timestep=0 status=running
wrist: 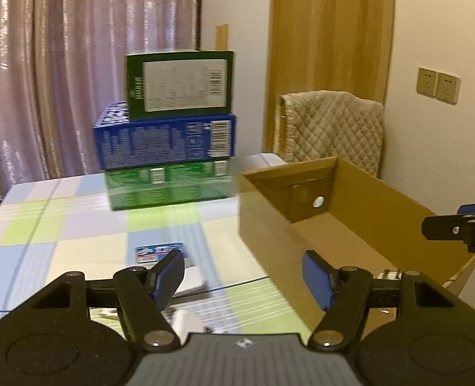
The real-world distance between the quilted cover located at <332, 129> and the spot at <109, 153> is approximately 64.3 centimeters.
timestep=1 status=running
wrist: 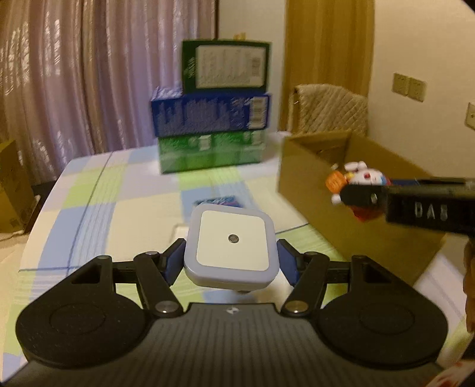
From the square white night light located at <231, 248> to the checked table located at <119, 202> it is 37.8 centimeters.
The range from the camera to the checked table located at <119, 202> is 43.0 centimeters.
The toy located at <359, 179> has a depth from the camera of 16.6 centimeters.
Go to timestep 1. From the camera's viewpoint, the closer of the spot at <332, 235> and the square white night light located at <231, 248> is the square white night light located at <231, 248>.
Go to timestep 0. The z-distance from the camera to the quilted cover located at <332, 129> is 84.0 centimeters.
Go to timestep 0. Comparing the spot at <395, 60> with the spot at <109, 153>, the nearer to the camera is the spot at <109, 153>.
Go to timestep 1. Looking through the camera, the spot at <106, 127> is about 125.8 centimeters away.
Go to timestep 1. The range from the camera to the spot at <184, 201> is 44.3 centimeters.
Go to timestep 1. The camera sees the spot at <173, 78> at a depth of 125.9 centimeters.
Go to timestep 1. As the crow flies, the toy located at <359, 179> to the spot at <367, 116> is 88.7 centimeters.
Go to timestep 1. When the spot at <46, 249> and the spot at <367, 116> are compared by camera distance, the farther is the spot at <367, 116>.
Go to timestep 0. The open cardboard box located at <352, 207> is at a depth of 52.7 centimeters.
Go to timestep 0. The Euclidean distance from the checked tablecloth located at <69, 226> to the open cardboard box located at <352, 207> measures 56.6 centimeters.
